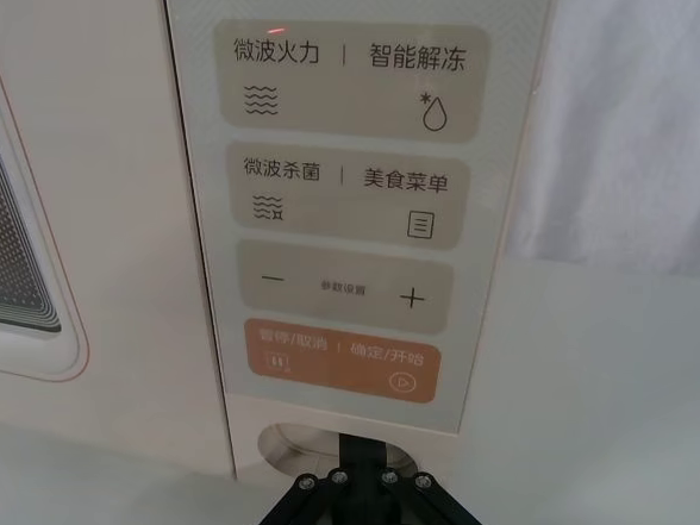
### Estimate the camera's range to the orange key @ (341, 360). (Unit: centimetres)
13.9

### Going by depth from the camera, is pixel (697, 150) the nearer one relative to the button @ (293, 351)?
nope

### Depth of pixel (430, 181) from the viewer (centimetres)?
10.6

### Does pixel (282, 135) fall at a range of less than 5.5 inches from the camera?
yep

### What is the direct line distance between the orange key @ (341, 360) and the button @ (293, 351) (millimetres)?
15

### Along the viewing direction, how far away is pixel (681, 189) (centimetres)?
40.3

